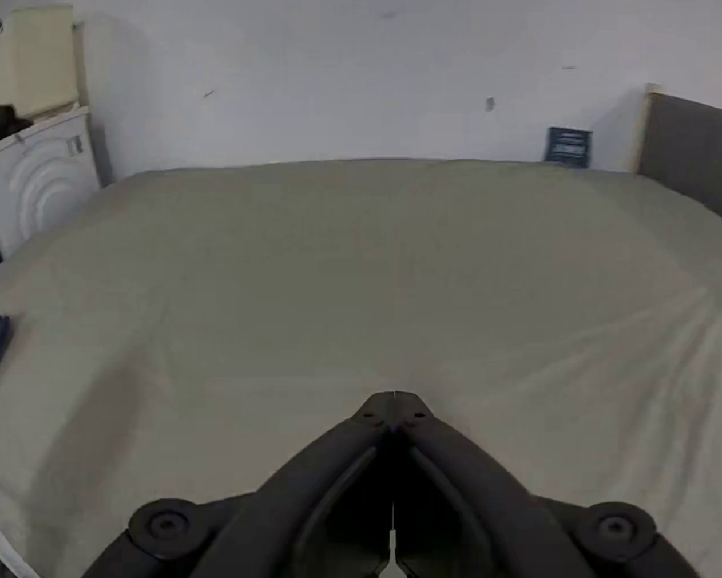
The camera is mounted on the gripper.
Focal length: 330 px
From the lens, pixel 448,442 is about 7.8 centimetres away.
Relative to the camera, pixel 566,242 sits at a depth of 47.5 centimetres.
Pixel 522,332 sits 33.5 centimetres from the camera.
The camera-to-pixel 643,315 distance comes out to 31.9 centimetres.
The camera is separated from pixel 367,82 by 89.1 centimetres.
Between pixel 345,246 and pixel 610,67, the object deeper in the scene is pixel 610,67.
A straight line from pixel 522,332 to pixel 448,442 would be 30.2 centimetres long.
